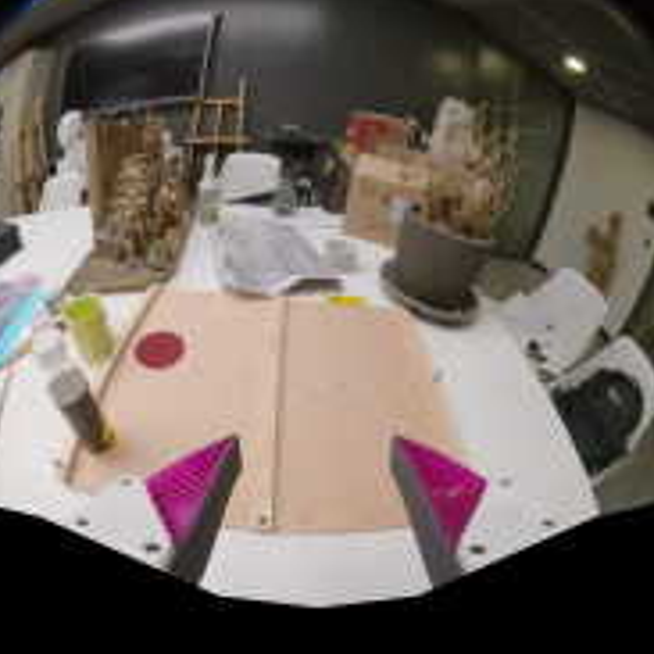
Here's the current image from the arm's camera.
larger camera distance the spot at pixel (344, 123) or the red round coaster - The spot at pixel (344, 123).
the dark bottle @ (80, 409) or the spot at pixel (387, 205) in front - The dark bottle @ (80, 409).
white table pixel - (491, 409)
